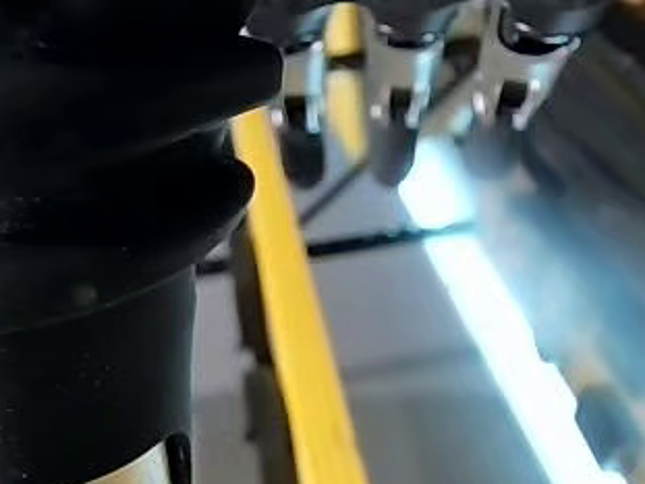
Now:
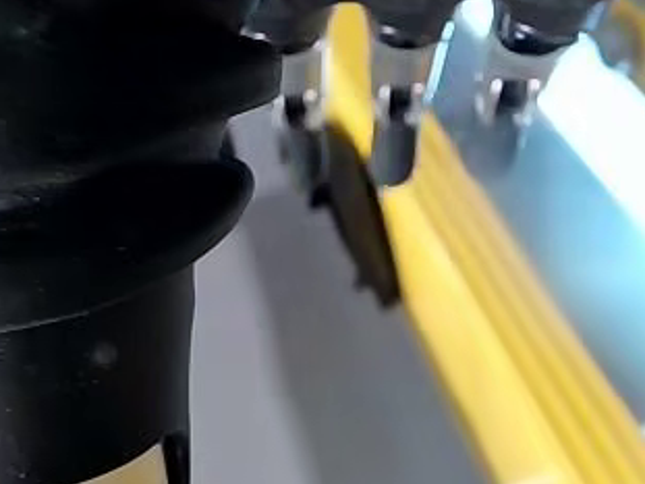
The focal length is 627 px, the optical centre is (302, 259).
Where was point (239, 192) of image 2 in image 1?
on the gripper
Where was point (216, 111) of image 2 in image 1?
on the gripper
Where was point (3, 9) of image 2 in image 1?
on the gripper
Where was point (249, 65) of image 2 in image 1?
on the gripper
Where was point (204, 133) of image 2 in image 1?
on the gripper
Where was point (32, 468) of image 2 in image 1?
on the gripper
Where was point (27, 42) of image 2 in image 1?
on the gripper
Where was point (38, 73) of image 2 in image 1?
on the gripper
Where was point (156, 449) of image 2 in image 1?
on the gripper
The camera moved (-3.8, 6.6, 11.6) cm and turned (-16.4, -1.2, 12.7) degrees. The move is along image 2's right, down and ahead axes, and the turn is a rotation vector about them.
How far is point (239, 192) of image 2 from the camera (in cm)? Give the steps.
In image 1: it moves with the camera, so can't triangulate
Depth ≈ 7.0 cm
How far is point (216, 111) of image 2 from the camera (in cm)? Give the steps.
In image 1: it moves with the camera, so can't triangulate
Depth ≈ 6.1 cm
